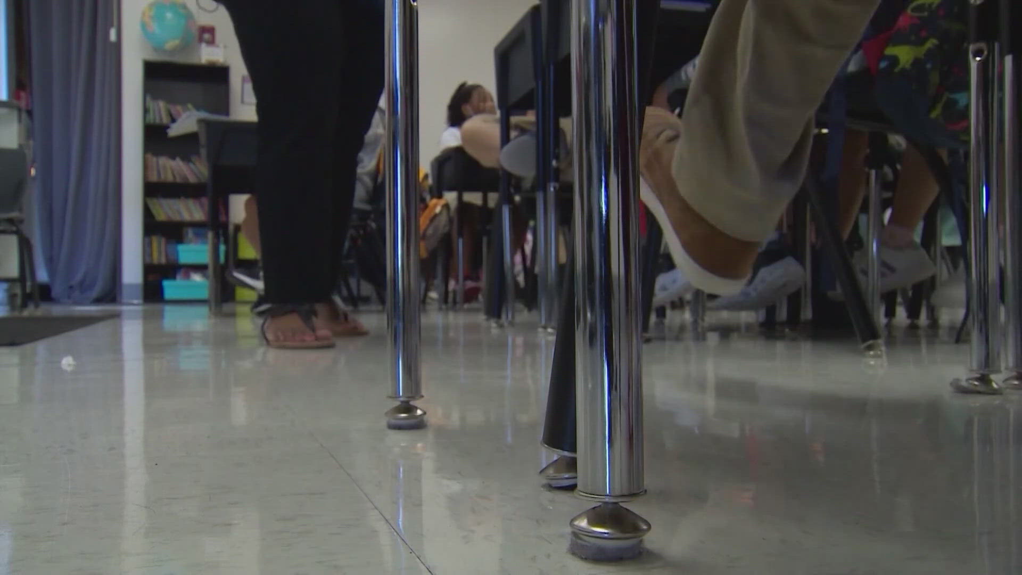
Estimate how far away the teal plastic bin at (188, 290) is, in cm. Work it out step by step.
Edge pixels: (161, 290), (209, 290)
True size ≈ 31.8 cm
Apparent size = 209 - 161 = 48 px
Focal length ≈ 750 px
Distance from the camera = focal length × true size / apparent size = 750 × 31.8 / 48 = 496.9 cm
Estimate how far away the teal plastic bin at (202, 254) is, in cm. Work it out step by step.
Edge pixels: (176, 254), (225, 254)
True size ≈ 33.8 cm
Apparent size = 225 - 176 = 49 px
Distance from the camera = focal length × true size / apparent size = 750 × 33.8 / 49 = 517.3 cm
